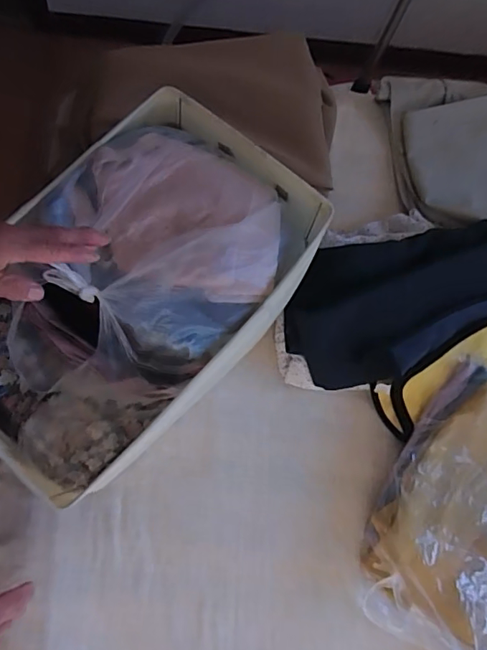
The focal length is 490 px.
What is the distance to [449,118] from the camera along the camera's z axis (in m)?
0.848

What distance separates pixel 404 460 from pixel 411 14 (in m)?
1.220

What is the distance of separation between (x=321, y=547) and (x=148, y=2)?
1.299 metres

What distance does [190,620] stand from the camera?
648mm

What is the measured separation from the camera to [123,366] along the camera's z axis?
593mm

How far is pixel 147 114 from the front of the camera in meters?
0.627

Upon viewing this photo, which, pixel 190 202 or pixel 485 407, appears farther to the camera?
pixel 485 407

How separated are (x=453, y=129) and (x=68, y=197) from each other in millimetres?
646

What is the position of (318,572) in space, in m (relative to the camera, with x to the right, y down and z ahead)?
(0.096, 0.327, 0.684)

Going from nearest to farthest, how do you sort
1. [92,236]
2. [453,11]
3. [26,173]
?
[92,236]
[26,173]
[453,11]

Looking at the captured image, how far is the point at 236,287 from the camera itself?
1.831ft

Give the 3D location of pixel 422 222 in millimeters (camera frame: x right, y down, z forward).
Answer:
(268, -159, 781)

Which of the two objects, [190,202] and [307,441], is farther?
[307,441]

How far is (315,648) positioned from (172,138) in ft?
2.239

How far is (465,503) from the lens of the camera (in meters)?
0.690

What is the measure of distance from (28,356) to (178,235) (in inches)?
9.91

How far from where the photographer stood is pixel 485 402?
68.8 cm

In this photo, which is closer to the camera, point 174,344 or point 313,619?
point 174,344

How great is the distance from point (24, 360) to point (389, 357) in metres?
0.485

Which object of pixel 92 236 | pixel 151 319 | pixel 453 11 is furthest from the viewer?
pixel 453 11

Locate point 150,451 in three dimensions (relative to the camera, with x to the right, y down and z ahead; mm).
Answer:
(-135, 178, 694)

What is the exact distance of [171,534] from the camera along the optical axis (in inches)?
26.23

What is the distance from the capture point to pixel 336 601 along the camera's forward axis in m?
0.678
